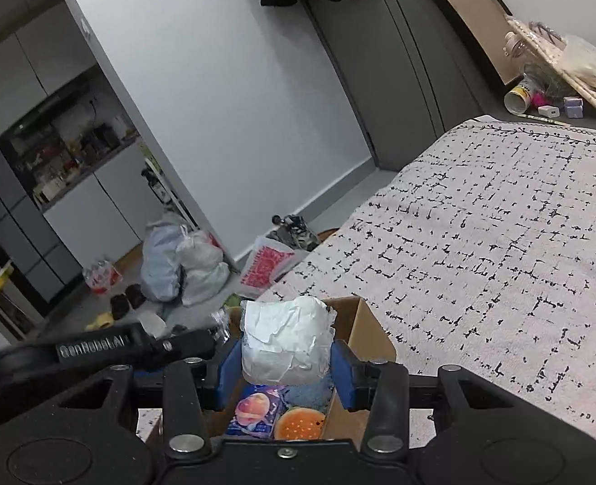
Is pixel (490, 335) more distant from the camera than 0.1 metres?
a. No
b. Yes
b. Yes
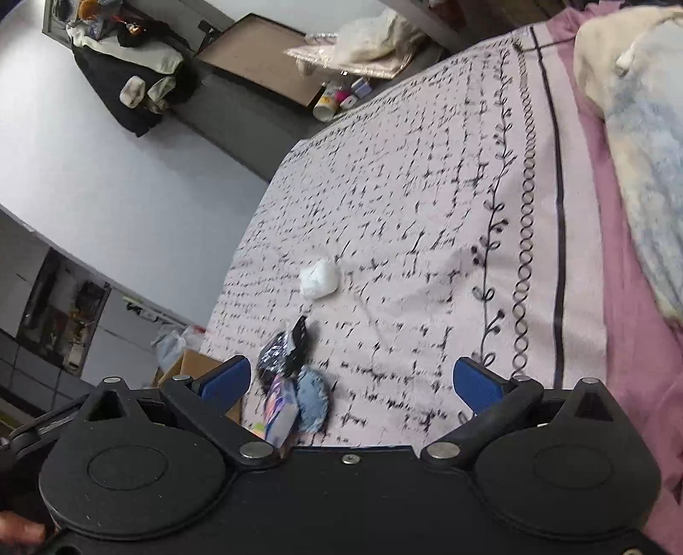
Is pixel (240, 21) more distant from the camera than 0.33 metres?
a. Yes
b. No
a. Yes
